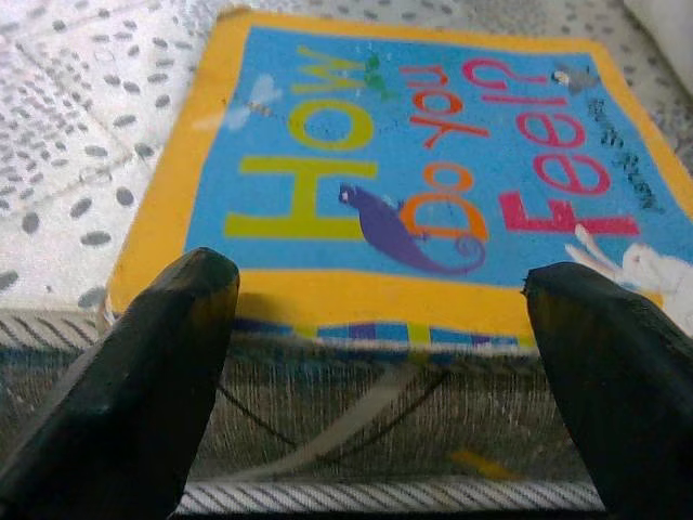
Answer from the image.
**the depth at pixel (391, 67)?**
18.0 cm.

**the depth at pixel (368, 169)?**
14.2 cm.

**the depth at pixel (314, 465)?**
12.1 cm.

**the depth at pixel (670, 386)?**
5.9 cm.

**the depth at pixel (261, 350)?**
10.7 cm.

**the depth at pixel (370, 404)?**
11.1 cm.

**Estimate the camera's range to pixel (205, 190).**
13.5 cm.

